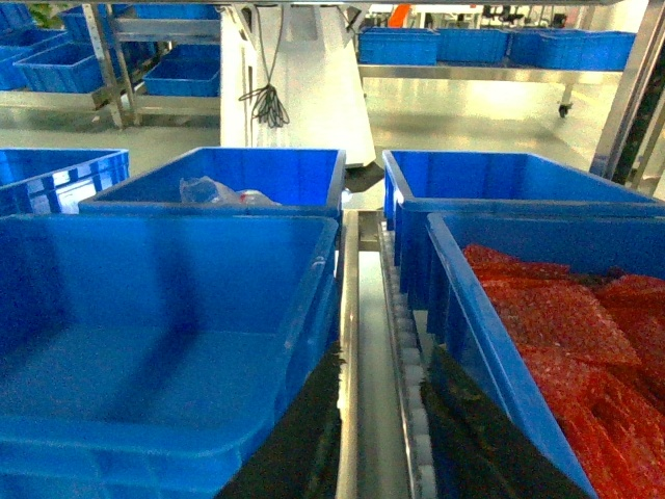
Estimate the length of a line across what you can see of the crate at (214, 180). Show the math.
Real span: about 35.8 cm
Opposite edges: (129, 179), (343, 183)
Apparent span = sqrt((343 - 129)^2 + (183 - 179)^2) = 214 px
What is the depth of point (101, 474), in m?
0.208
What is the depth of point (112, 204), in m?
0.556
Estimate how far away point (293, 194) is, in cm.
101.2
